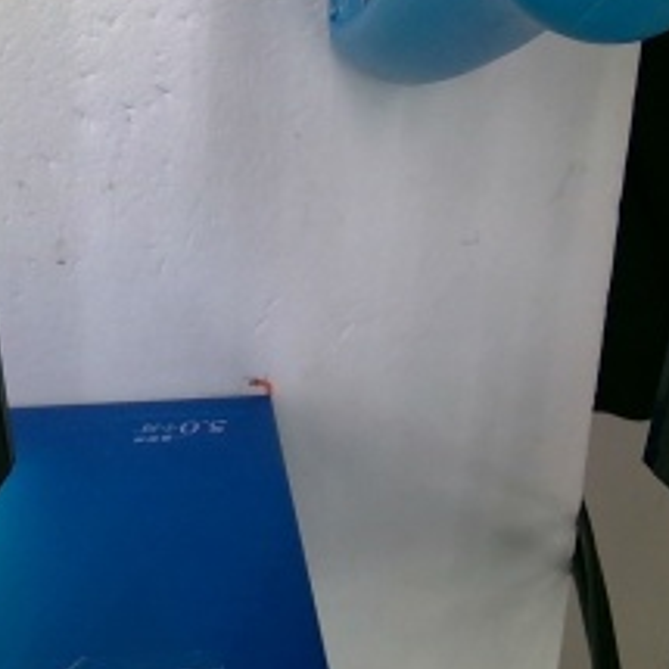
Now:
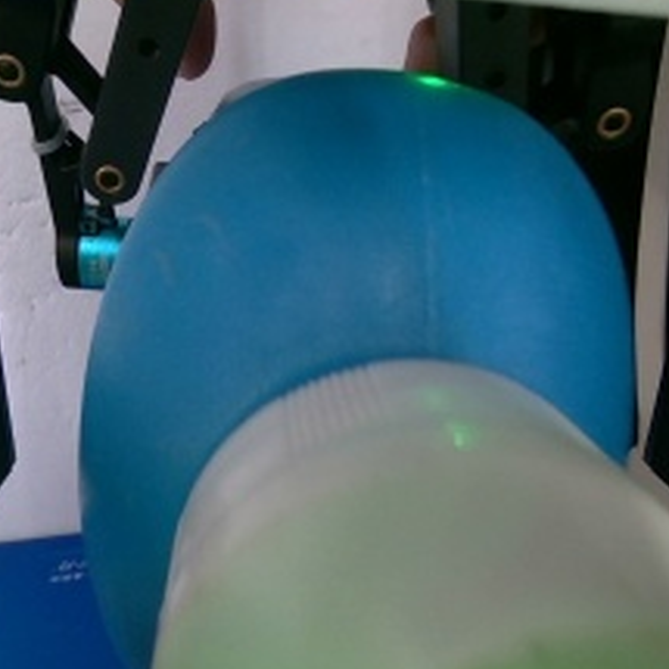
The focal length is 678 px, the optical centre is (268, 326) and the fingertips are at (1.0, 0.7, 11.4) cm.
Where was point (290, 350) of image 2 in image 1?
out of view
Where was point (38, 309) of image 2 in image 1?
[136, 121]
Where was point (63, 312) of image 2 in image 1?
[165, 128]
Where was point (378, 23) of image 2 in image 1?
out of view
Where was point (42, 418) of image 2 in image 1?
[128, 258]
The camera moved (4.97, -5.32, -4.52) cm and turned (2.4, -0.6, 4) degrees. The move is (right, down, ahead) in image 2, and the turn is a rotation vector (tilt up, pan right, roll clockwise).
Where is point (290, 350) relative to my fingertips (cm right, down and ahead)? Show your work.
Match in image 1: out of view, so can't triangulate
Depth ≈ 7.0 cm
Right of the camera = (x − centre x) × depth / focal length = (290 − 268) × 7.0 / 678 = 0.2 cm
Down from the camera = (y − centre y) × depth / focal length = (350 − 326) × 7.0 / 678 = 0.2 cm
From the fingertips = (right, down, depth) − fingertips = (0.2, 0.2, 7.0) − (1.0, 0.7, 11.4) = (-0.8, -0.5, -4.4) cm
Between the fingers? maybe
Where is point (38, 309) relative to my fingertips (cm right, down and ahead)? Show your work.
Match in image 1: (136, 121)
Lens distortion: small
Without the rotation = (136, 121) rotated by (-2.4, 0.6, -4) degrees = (132, 161)
Shift in y = 161 − 309 = -148 px
Pixels from centre = 161 − 326 = -165 px
Depth = (focal length × move down − pixels from centre × move ahead) / shift = (678 × (-5.32) − (-165) × (-4.52)) / (-148) = (-3606.96 − 745.8) / (-148) = -4352.76 / (-148) = 29.4 cm
Right of the camera = (x − centre x) × depth / focal length = (38 − 268) × 29.4 / 678 = -10.0 cm
Down from the camera = (y − centre y) × depth / focal length = (309 − 326) × 29.4 / 678 = -0.7 cm
From the fingertips = (right, down, depth) − fingertips = (-10.0, -0.7, 29.4) − (1.0, 0.7, 11.4) = (-11.0, -1.4, 18.0) cm
Between the fingers? no
